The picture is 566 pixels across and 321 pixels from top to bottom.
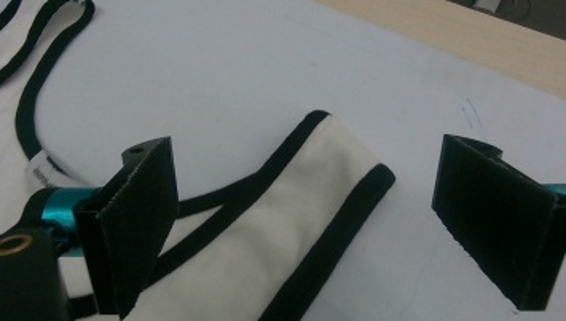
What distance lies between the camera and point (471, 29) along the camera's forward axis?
8.88 inches

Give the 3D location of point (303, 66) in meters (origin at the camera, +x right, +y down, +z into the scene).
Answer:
(0.012, -0.057, 0.212)

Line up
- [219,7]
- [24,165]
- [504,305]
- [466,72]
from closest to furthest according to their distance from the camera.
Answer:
[504,305] → [24,165] → [466,72] → [219,7]

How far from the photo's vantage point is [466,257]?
154mm

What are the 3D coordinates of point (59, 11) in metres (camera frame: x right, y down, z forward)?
(-0.162, -0.108, 0.244)

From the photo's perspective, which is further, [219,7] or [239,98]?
[219,7]

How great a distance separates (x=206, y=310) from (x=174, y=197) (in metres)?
0.064

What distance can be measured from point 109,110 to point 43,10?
0.096 meters

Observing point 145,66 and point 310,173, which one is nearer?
point 310,173

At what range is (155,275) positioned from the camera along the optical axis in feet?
0.489

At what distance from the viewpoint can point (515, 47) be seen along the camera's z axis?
0.711 feet

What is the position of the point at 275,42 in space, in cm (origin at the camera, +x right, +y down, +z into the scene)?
(-0.5, -7.6, 22.2)

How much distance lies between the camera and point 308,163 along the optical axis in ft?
0.573

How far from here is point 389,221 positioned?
162mm

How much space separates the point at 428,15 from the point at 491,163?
186 mm

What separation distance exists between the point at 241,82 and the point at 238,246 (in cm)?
9.9

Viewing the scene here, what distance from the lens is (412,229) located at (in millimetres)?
160

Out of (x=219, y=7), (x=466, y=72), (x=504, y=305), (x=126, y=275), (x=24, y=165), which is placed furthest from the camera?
(x=219, y=7)

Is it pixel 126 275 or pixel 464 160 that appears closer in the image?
pixel 126 275

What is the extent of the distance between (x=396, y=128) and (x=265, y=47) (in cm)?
9.6

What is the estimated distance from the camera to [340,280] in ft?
0.489

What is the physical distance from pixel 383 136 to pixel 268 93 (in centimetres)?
6.9

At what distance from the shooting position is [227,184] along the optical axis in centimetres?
17.2
